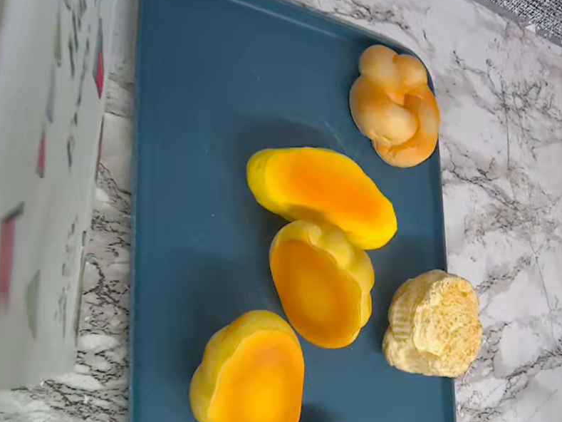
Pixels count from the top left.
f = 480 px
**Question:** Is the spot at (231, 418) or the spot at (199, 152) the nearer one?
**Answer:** spot at (231, 418)

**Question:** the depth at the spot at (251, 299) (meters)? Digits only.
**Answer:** 0.348

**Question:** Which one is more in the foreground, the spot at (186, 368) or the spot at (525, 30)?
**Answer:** spot at (186, 368)

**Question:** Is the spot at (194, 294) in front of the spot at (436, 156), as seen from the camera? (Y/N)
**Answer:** Y

